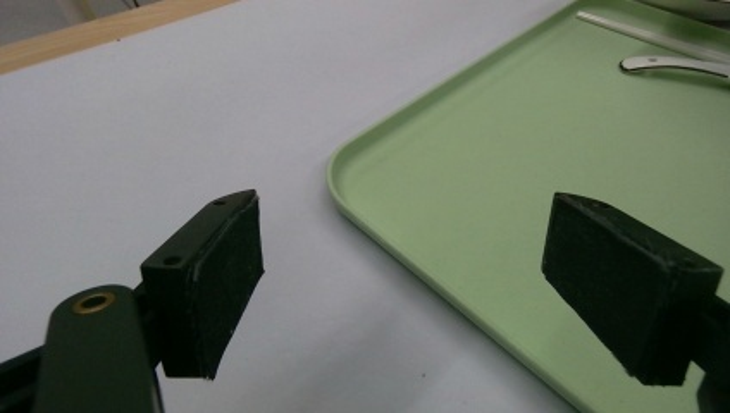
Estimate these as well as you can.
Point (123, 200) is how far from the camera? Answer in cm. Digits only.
20.7

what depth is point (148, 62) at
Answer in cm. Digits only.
29.2

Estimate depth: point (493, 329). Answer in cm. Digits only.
15.4

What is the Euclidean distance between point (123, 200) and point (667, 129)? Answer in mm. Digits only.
350

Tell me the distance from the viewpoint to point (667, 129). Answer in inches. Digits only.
10.0

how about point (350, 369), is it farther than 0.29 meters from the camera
No.

